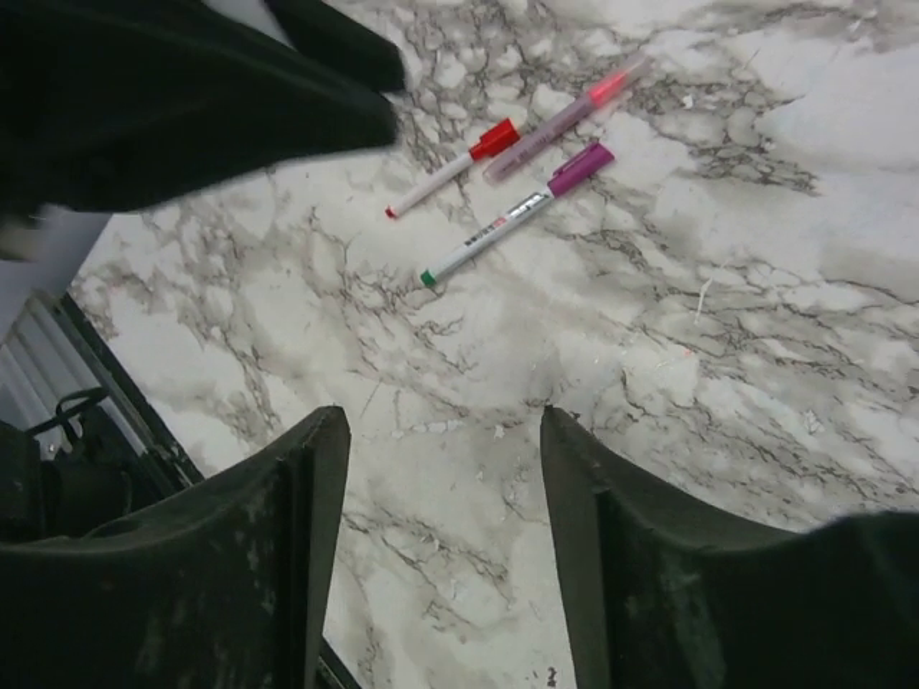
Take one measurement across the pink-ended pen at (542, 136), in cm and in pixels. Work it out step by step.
Actual span: about 12.0 cm
Opposite edges: (486, 179), (648, 57)
Span in pixels = sqrt((648 - 486)^2 + (179 - 57)^2) = 203 px
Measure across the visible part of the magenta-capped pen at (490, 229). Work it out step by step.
Actual span: about 14.0 cm
Opposite edges: (421, 278), (607, 148)
Span in pixels = sqrt((607 - 421)^2 + (278 - 148)^2) = 227 px
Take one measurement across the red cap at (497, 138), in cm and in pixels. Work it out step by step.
Actual span: about 3.4 cm
Opposite edges: (472, 157), (514, 127)
Span in pixels = sqrt((514 - 472)^2 + (157 - 127)^2) = 52 px
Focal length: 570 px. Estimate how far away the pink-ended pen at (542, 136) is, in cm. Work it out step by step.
Depth = focal length * actual span / span in pixels = 570 * 12.0 / 203 = 33.7 cm
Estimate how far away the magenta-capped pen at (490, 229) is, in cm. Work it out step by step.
Depth = focal length * actual span / span in pixels = 570 * 14.0 / 227 = 35.2 cm
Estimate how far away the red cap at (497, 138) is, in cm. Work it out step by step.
Depth = focal length * actual span / span in pixels = 570 * 3.4 / 52 = 37.3 cm
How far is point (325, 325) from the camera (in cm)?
41.1
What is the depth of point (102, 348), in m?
0.53
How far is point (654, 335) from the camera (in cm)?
30.5
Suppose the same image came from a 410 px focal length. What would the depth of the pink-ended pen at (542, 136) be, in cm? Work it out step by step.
Depth = focal length * actual span / span in pixels = 410 * 12.0 / 203 = 24.2 cm
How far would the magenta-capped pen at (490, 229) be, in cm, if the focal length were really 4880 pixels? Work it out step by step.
Depth = focal length * actual span / span in pixels = 4880 * 14.0 / 227 = 301.0 cm
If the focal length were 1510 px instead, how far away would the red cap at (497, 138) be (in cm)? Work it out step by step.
Depth = focal length * actual span / span in pixels = 1510 * 3.4 / 52 = 98.7 cm
